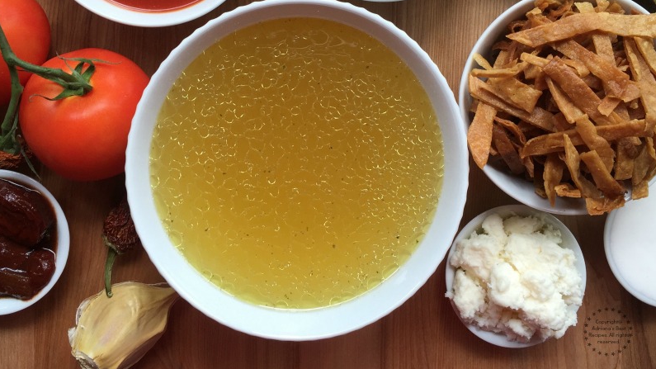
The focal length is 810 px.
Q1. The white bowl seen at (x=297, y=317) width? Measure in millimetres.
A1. About 167 mm.

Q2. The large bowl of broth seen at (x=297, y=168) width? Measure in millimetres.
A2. About 170 mm.

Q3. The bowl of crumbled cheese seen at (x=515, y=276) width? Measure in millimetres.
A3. About 74 mm.

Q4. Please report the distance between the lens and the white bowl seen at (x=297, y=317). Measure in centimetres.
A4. About 40.5 cm.

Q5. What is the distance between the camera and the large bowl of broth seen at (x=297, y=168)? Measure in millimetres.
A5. About 401 mm.

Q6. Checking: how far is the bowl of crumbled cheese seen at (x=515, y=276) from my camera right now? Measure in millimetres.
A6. About 418 mm.

